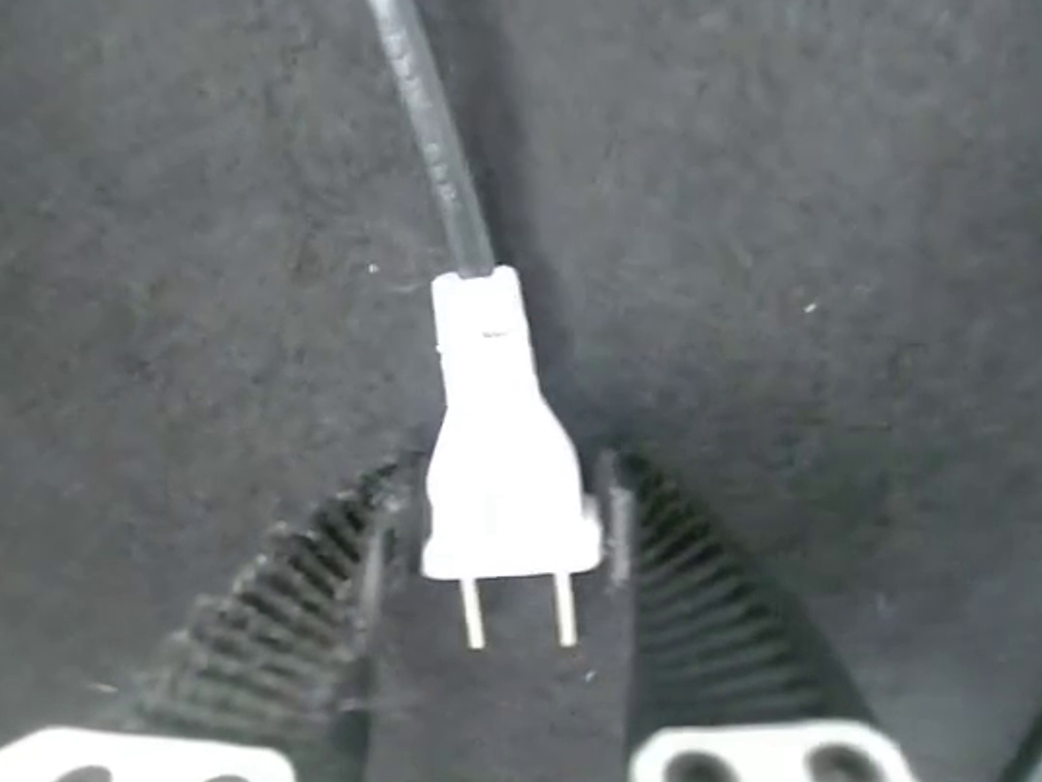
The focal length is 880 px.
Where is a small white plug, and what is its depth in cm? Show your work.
Pixel: (513, 511)
Opposite edges: (512, 270), (512, 575)
Size in pixels = 575 - 270 = 305 px
True size ≈ 3.8 cm
Distance from the camera = focal length * true size / size in pixels = 880 * 3.8 / 305 = 11.0 cm
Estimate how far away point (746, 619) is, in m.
0.093
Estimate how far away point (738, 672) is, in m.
0.087
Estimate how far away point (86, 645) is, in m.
0.132
